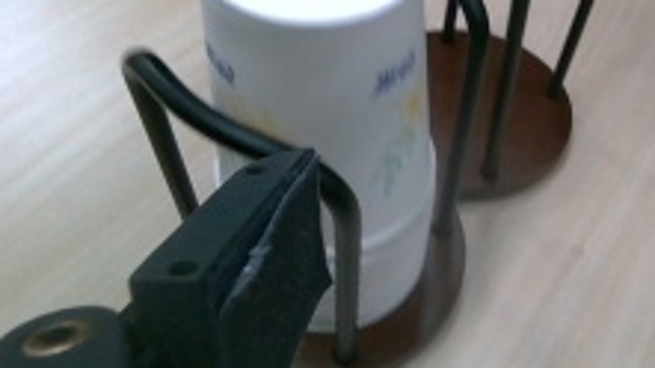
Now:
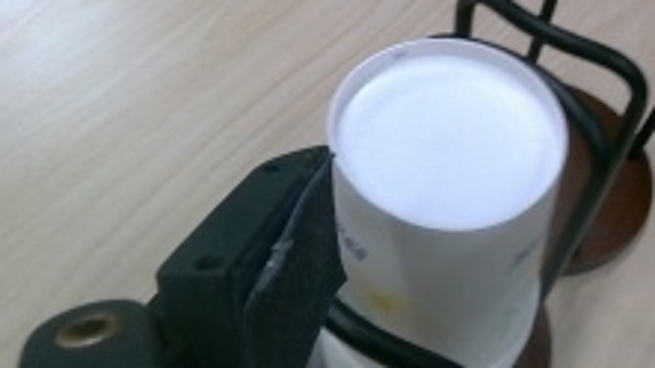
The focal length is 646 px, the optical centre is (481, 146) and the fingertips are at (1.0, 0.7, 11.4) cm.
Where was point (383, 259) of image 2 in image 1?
[251, 76]
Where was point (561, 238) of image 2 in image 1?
[461, 134]
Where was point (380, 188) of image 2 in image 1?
out of view
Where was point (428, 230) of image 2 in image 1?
[282, 26]
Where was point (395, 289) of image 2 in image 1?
[265, 108]
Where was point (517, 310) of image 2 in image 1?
[397, 160]
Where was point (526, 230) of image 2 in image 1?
[387, 39]
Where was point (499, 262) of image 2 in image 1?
[362, 77]
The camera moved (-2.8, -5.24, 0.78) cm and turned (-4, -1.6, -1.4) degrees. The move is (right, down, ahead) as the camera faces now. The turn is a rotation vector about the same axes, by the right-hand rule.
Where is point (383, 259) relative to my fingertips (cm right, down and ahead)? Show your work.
Match in image 1: (251, 76)
Lens distortion: small
Corrected for the turn = (251, 76) rotated by (4, 1.6, 1.4) degrees = (271, 25)
Disparity in y = 25 - 259 = -234 px
Pixels from centre = 25 - 146 = -121 px
Depth = (focal length * move down - pixels from centre * move ahead) / disparity = (646 * (-5.24) - (-121) * 0.78) / (-234) = (-3385.04 - (-94.38)) / (-234) = -3290.66 / (-234) = 14.1 cm
Right of the camera = (x - centre x) * depth / focal length = (383 - 481) * 14.1 / 646 = -2.1 cm
Down from the camera = (y - centre y) * depth / focal length = (259 - 146) * 14.1 / 646 = 2.5 cm
From the fingertips = (right, down, depth) - fingertips = (-2.1, 2.5, 14.1) - (1.0, 0.7, 11.4) = (-3.1, 1.8, 2.7) cm
Between the fingers? no
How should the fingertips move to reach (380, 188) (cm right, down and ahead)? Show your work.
Match in image 1: out of view, so can't triangulate
Depth ~ 14.3 cm
Right of the camera = (x - centre x) * depth / focal length = (380 - 481) * 14.3 / 646 = -2.2 cm
Down from the camera = (y - centre y) * depth / focal length = (188 - 146) * 14.3 / 646 = 0.9 cm
From the fingertips = (right, down, depth) - fingertips = (-2.2, 0.9, 14.3) - (1.0, 0.7, 11.4) = (-3.2, 0.2, 2.9) cm
Between the fingers? no
